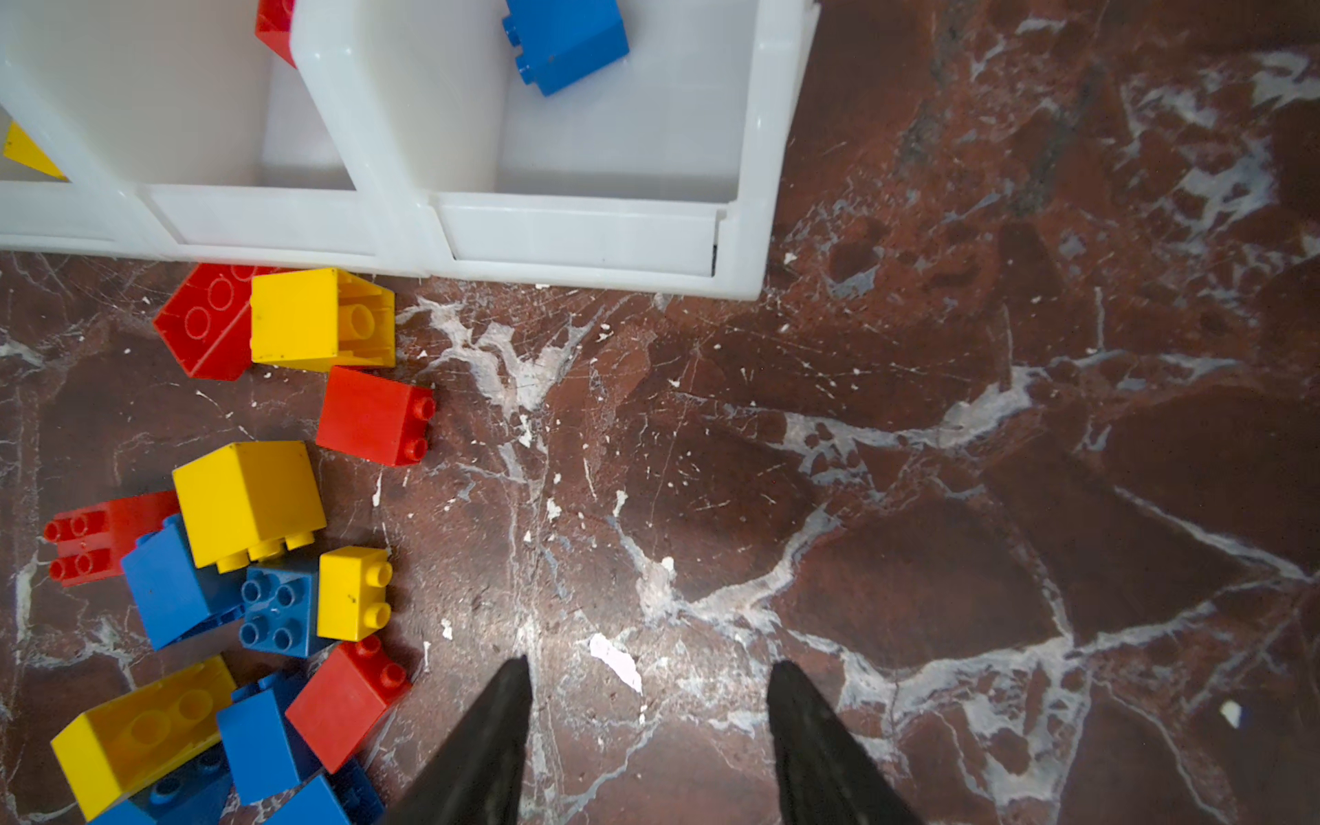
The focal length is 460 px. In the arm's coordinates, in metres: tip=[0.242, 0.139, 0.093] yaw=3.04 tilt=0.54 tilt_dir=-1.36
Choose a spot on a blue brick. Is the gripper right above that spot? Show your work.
Blue brick: pixel (277, 628)
Where the gripper would land: (689, 566)
Error right in the picture: about -0.162 m
Error up in the picture: about -0.026 m
Picture right, in the arm's axes = (cos(yaw), sin(yaw)) = (cos(3.04), sin(3.04)) = (-0.995, 0.101)
Picture up, in the arm's axes = (-sin(yaw), cos(yaw)) = (-0.101, -0.995)
Move = error right * picture right + error up * picture up = -0.162 * (-0.995, 0.101) + (-0.026) * (-0.101, -0.995) = (0.164, 0.010) m
Goal = tip + move = (0.242, 0.139) + (0.164, 0.010) = (0.406, 0.149) m
Distance to move = sqrt(0.164^2 + 0.010^2) = 0.164 m
Lined up (within 0.02 m)? 0.164 >= 0.02, so no
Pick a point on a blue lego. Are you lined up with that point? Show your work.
Blue lego: pixel (570, 36)
Where the gripper would land: (689, 566)
Error right in the picture: about -0.042 m
Error up in the picture: about 0.187 m
Picture right, in the arm's axes = (cos(yaw), sin(yaw)) = (cos(3.04), sin(3.04)) = (-0.995, 0.101)
Picture up, in the arm's axes = (-sin(yaw), cos(yaw)) = (-0.101, -0.995)
Move = error right * picture right + error up * picture up = -0.042 * (-0.995, 0.101) + 0.187 * (-0.101, -0.995) = (0.023, -0.190) m
Goal = tip + move = (0.242, 0.139) + (0.023, -0.190) = (0.265, -0.051) m
Distance to move = sqrt(0.023^2 + (-0.190)^2) = 0.191 m
Lined up (within 0.02 m)? 0.191 >= 0.02, so no
